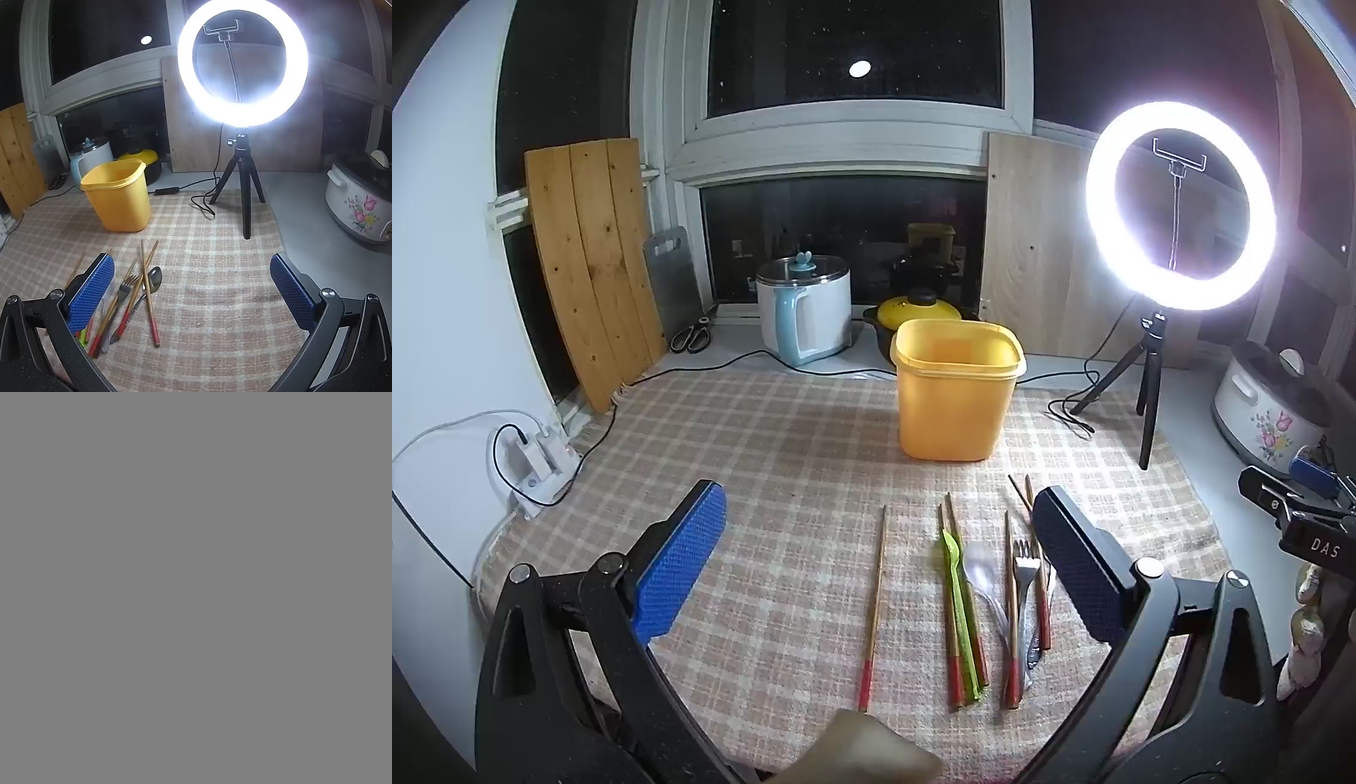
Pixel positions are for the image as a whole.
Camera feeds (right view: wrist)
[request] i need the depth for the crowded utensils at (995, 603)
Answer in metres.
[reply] 0.279m
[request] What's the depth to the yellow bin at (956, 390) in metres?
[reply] 0.372m
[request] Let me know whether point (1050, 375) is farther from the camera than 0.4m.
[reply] yes
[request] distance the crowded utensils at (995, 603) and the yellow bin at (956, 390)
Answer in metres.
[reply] 0.215m
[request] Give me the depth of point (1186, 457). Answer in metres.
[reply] 0.411m
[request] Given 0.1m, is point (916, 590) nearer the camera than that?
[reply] no
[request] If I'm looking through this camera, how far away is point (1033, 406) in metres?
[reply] 0.532m
